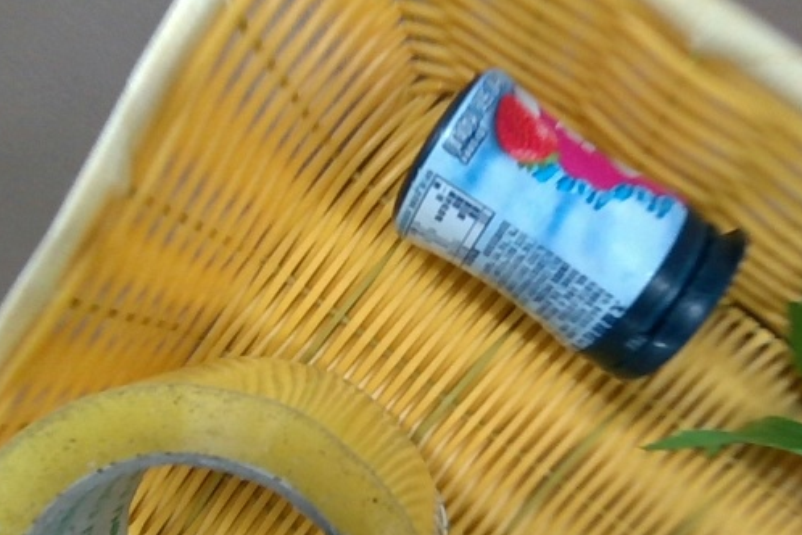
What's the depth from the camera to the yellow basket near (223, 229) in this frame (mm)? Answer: 178 millimeters.
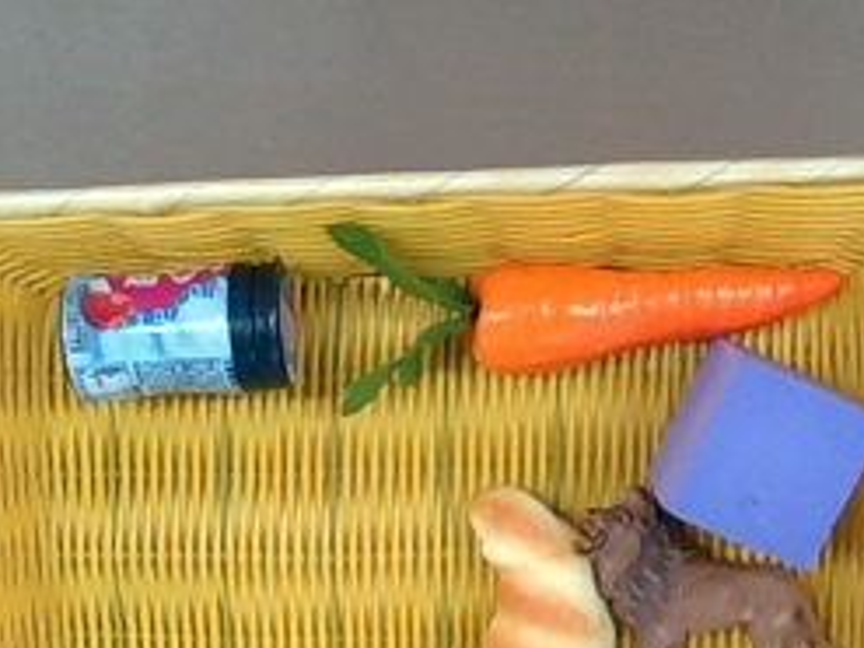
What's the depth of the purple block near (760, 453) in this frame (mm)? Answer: 480 millimeters.
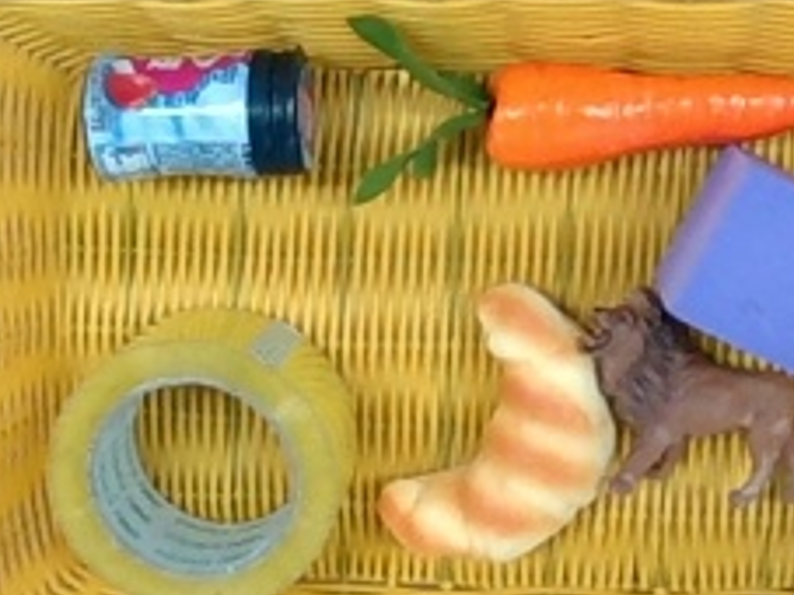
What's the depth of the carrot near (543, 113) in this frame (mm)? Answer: 505 millimeters.
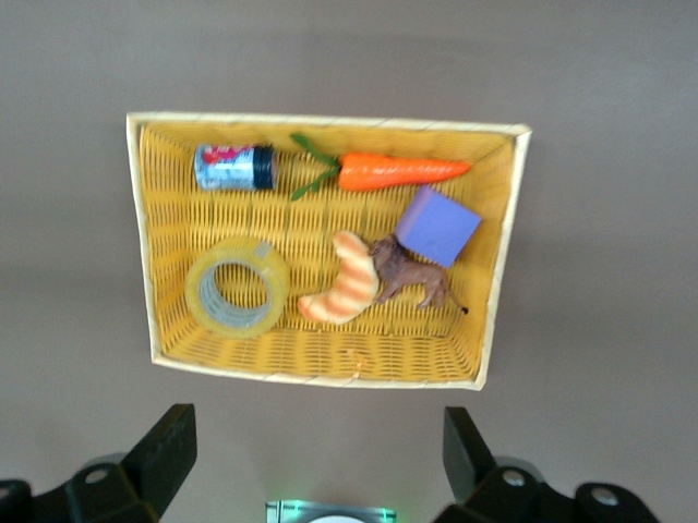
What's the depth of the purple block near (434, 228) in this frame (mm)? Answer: 430 millimeters.
